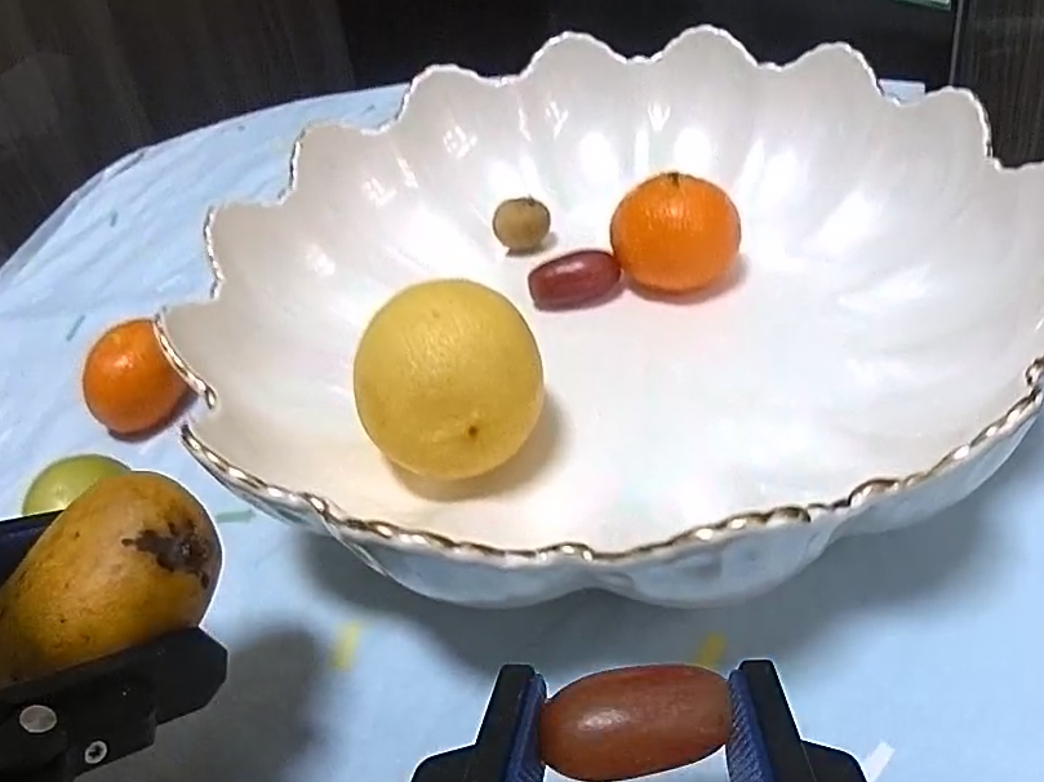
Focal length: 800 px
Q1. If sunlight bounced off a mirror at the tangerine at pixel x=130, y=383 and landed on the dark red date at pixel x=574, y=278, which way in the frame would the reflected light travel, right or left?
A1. right

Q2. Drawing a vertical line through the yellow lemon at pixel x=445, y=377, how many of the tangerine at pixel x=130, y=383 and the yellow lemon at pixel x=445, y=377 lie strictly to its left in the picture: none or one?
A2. one

